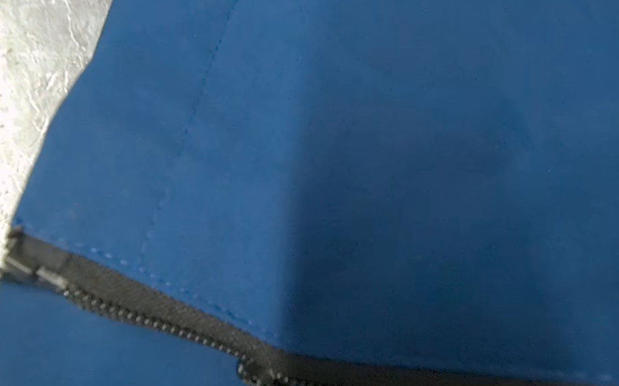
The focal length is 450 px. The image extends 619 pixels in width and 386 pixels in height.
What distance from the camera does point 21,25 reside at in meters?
0.145

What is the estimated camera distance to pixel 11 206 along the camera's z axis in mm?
141

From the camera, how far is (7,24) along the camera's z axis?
143 mm

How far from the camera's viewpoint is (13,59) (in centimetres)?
14.3
